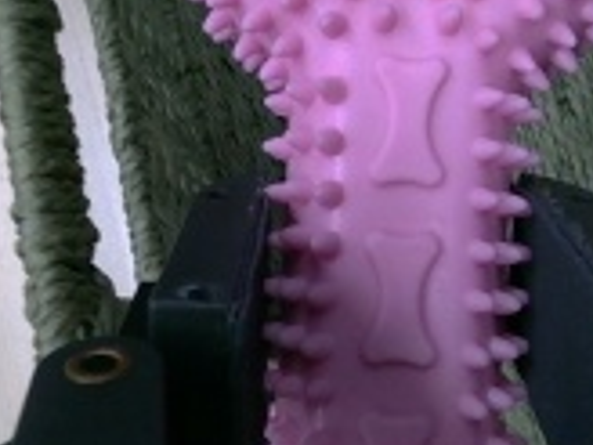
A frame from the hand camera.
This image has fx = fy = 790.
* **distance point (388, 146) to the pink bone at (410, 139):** 0.1 inches
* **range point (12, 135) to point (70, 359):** 2.8 inches
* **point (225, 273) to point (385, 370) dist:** 0.7 inches
